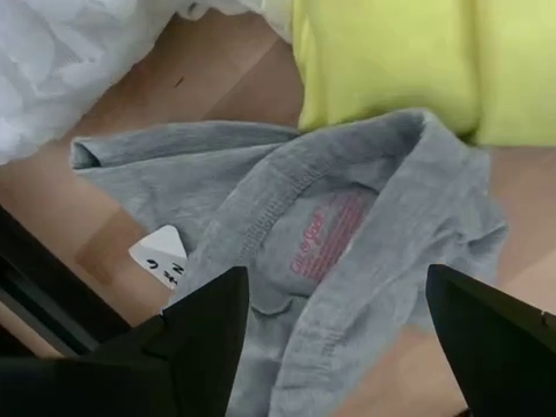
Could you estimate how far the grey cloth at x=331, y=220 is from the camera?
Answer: About 14.2 cm.
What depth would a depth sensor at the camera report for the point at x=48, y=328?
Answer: About 19.0 cm.
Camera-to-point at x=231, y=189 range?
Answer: About 15.3 cm.
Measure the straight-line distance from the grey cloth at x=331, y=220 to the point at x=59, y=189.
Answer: About 13.4 cm.
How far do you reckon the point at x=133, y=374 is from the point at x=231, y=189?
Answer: About 10.8 cm.
